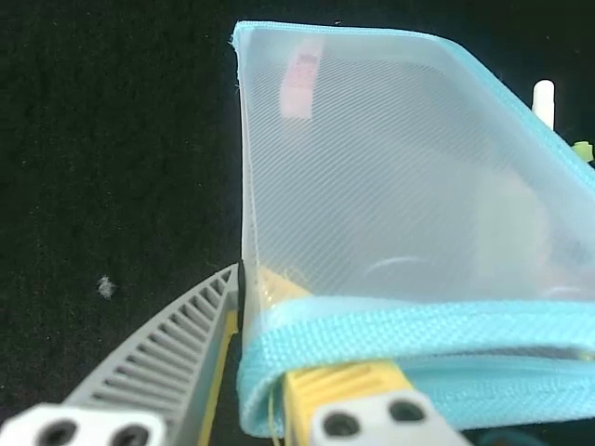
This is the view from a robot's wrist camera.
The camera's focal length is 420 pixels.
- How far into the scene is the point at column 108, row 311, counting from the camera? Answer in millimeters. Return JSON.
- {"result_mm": 241}
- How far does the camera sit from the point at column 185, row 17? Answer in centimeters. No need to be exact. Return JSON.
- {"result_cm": 25}
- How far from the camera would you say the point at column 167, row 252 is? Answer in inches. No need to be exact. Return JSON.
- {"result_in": 10}
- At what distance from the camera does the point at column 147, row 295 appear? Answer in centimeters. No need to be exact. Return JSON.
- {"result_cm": 24}
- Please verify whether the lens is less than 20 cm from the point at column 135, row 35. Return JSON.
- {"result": false}
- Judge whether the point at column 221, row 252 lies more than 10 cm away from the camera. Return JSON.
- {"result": true}
